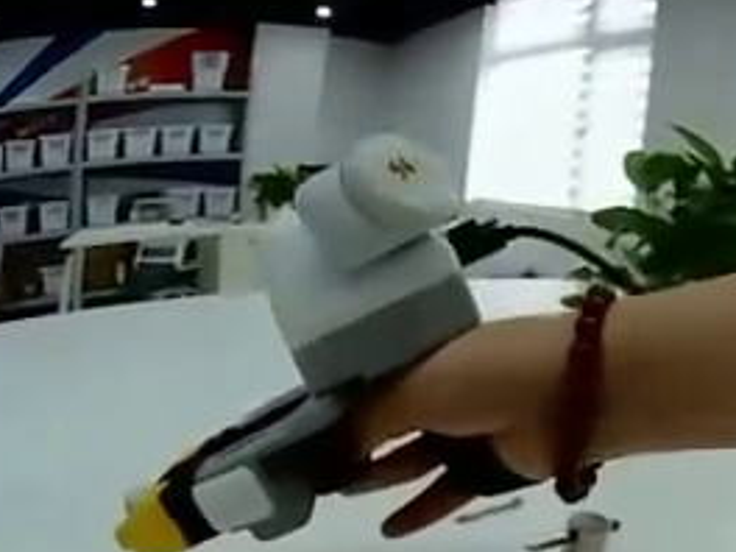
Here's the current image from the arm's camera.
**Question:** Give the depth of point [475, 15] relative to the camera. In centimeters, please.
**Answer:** 454.0

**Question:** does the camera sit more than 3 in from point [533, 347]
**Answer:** yes

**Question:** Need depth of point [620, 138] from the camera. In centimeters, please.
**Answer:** 322.8

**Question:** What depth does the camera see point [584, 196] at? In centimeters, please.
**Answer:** 348.9

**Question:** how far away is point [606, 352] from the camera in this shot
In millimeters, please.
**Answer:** 163

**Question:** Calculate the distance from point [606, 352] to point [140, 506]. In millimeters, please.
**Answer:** 190

